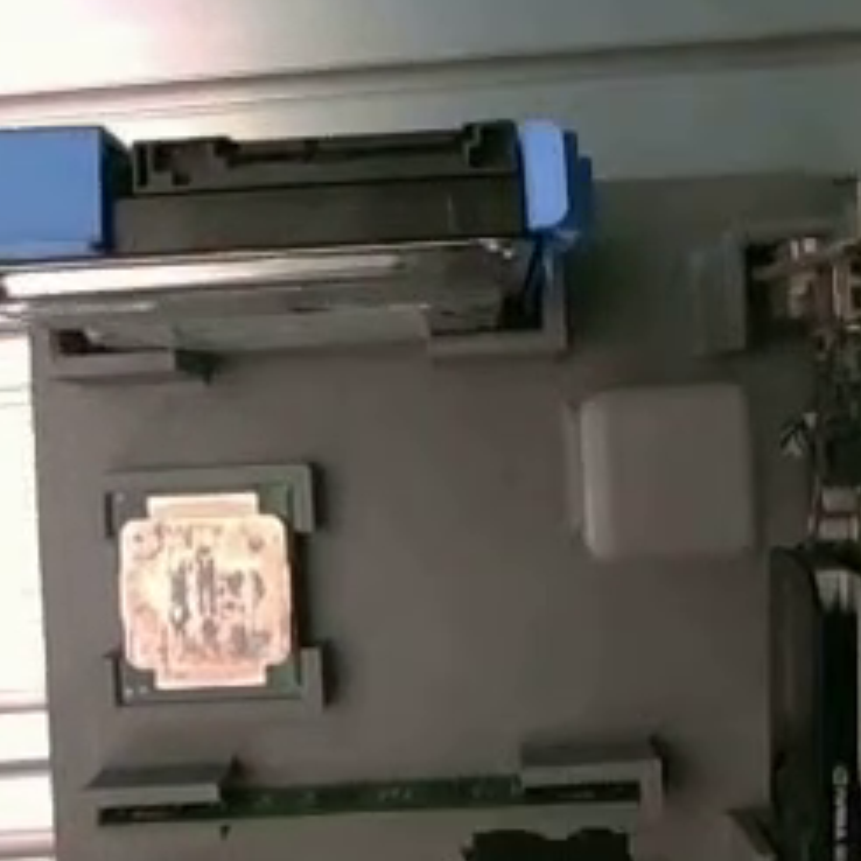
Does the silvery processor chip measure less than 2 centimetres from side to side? no
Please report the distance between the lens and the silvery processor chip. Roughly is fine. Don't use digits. thirty-five centimetres
